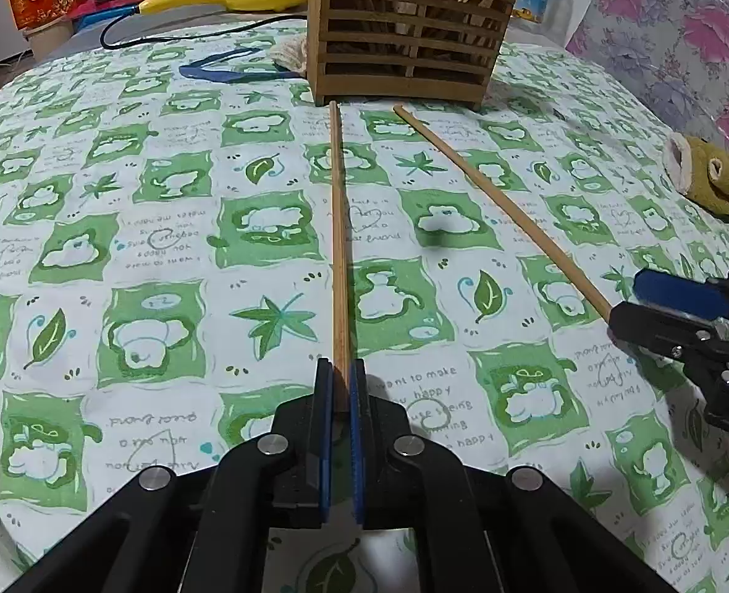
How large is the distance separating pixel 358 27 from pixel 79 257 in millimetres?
222

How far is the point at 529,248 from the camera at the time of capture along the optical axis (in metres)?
0.187

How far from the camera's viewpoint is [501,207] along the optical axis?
0.670 feet

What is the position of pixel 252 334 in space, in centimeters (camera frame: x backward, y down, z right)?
(-13.5, 1.4, -4.1)

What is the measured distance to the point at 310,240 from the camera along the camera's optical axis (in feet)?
0.547

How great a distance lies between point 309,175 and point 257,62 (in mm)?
183

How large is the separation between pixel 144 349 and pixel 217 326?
0.099 ft

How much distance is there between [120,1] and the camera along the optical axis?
1.744 feet

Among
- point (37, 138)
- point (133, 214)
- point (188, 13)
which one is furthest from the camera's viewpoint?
point (188, 13)

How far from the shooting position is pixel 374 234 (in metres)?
0.176

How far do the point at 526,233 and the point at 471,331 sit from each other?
79mm

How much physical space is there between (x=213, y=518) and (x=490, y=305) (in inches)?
5.45

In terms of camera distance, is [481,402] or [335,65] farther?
[335,65]

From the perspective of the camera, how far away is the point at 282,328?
0.456 feet

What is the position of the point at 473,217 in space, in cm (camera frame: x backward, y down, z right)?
(-19.4, -4.1, 5.9)

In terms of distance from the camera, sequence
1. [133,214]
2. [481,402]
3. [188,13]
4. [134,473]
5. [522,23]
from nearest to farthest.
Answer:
[134,473]
[481,402]
[133,214]
[188,13]
[522,23]

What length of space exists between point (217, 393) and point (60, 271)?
0.101 meters

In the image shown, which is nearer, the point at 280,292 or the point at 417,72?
the point at 280,292

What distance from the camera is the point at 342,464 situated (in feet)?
0.369

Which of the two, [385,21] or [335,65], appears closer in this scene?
[385,21]

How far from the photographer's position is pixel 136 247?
0.490 feet

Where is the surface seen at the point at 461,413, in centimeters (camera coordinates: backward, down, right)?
(-12.9, 4.2, 3.5)

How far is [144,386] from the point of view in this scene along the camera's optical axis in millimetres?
115
